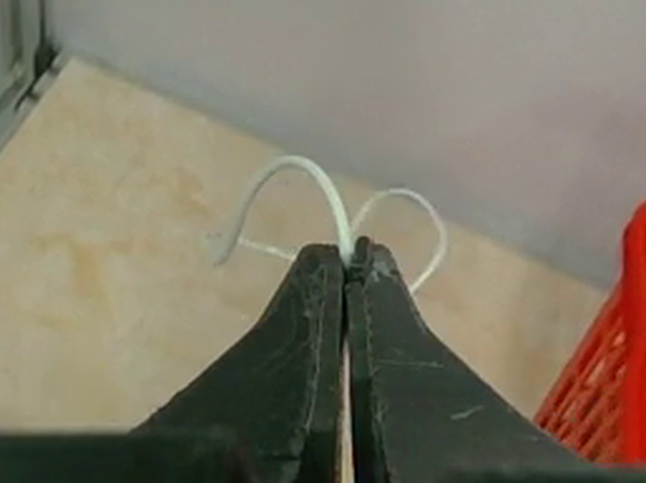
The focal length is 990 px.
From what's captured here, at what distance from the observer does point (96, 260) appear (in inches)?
26.93

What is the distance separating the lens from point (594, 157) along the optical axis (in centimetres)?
66.3

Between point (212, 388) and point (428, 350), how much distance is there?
24 mm

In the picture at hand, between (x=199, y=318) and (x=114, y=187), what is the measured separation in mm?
119

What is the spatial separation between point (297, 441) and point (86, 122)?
69.0 centimetres

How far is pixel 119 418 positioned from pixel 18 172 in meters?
0.198

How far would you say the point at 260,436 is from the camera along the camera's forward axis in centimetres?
8.2

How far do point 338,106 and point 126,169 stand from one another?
0.162m

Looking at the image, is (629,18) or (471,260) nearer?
(629,18)

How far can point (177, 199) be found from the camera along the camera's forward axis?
72.1 cm

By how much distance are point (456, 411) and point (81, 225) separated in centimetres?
63.5

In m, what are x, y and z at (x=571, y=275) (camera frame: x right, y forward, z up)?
(0.191, 0.758, -0.025)

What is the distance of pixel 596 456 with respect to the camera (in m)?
0.507

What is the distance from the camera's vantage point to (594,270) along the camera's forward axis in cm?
75.4

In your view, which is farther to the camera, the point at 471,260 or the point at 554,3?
the point at 471,260

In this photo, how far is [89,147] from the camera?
729 millimetres

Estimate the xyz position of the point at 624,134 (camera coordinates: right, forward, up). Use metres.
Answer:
(0.198, 0.638, 0.071)

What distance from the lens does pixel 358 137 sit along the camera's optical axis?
73.6 cm

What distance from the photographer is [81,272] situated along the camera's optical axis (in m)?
0.676

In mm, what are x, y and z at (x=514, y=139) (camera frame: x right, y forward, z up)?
(133, 677, 71)
